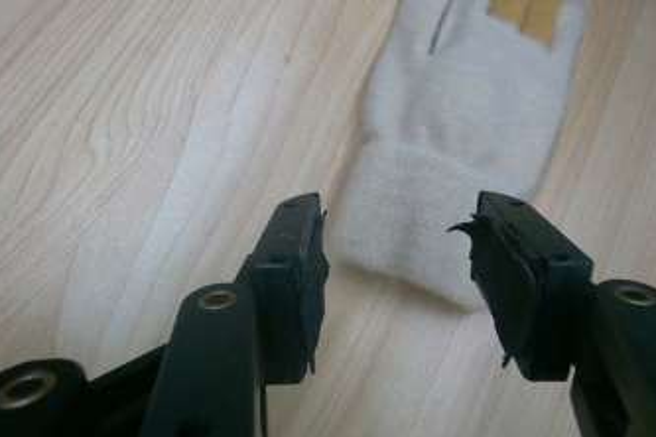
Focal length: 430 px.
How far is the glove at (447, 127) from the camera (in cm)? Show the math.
Real span: about 8.5 cm
Edge pixels: (367, 99), (545, 162)
Apparent span = sqrt((545 - 367)^2 + (162 - 99)^2) = 189 px
Distance from the camera = focal length * real span / apparent span = 430 * 8.5 / 189 = 19.3 cm
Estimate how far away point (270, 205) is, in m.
0.18
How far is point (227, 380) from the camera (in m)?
0.06
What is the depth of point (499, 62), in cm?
19.4
